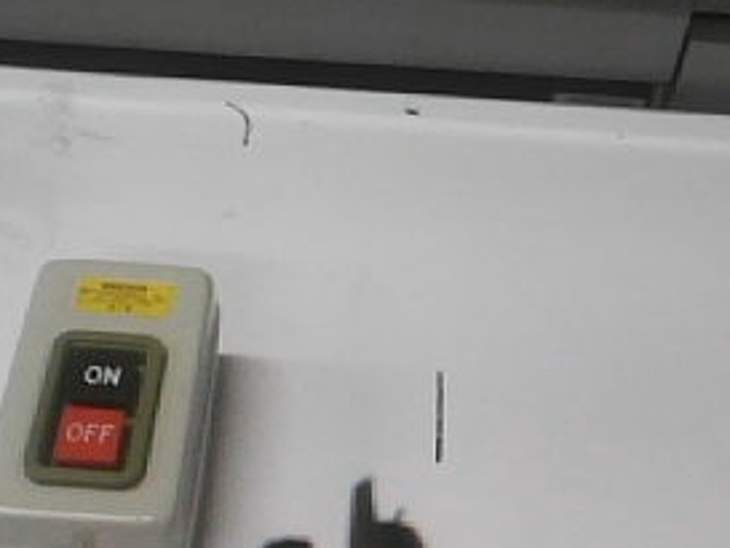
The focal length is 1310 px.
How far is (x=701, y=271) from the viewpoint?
48.8 cm

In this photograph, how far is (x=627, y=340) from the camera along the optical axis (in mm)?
464

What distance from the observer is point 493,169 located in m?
0.518

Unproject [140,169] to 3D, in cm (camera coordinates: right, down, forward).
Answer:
(-8.7, -4.0, 50.6)

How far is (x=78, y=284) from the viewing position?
40.0 cm

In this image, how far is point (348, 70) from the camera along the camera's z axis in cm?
55.2

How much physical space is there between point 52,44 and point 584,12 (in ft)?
0.737

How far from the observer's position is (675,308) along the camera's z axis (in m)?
0.475

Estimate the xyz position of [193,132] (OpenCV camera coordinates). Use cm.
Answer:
(-6.8, -5.7, 52.3)

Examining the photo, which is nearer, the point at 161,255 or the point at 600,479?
the point at 600,479

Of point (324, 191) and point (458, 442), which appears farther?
point (324, 191)

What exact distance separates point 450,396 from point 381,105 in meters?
0.148

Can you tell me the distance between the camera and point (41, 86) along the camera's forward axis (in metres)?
0.534

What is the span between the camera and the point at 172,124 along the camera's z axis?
52.4cm

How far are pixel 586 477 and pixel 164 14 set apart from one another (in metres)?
0.253

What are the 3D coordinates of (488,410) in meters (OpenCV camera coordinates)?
(0.041, 0.046, 0.441)

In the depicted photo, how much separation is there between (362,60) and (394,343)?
0.146 m

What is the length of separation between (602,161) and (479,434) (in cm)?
14.5

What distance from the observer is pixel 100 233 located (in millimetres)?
483

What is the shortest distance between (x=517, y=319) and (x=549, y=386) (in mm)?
30
